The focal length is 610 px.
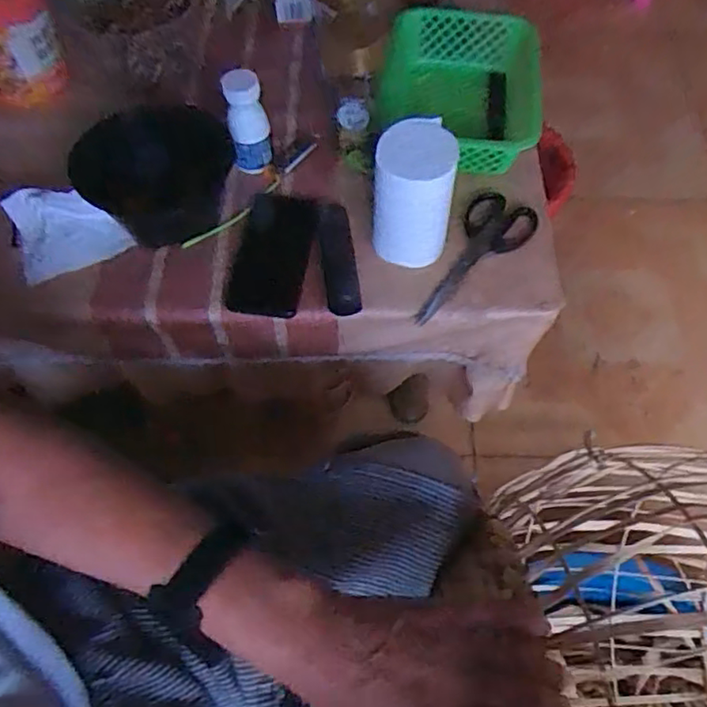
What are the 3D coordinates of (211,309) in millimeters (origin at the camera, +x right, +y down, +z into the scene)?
(-149, -46, 653)

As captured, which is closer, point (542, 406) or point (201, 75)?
point (201, 75)

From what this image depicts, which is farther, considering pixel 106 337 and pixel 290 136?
pixel 290 136

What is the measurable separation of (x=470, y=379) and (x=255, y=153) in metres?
0.366

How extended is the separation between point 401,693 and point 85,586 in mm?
258

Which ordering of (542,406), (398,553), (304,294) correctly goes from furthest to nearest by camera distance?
(542,406) → (304,294) → (398,553)

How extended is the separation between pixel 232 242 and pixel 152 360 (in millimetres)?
166

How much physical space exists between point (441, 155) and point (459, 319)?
167 mm

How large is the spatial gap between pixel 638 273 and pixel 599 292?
0.098m

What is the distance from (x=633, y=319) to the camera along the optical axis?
113.6 centimetres

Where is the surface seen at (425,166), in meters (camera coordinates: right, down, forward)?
(0.066, -0.173, 0.574)

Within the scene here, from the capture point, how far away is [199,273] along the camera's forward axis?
2.191 ft

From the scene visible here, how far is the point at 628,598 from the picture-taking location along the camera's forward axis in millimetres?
795

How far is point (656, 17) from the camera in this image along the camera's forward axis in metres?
1.568

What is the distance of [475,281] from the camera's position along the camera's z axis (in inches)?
26.02

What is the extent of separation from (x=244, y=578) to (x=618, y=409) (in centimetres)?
88.7

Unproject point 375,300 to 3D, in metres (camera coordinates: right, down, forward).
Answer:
(0.023, -0.055, 0.643)

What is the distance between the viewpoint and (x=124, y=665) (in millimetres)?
426

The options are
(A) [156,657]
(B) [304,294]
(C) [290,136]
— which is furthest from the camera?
(C) [290,136]

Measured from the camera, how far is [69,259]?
0.719 meters

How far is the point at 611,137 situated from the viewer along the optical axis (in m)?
1.387

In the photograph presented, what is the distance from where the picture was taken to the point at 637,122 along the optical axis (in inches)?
54.46

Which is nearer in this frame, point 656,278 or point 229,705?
point 229,705
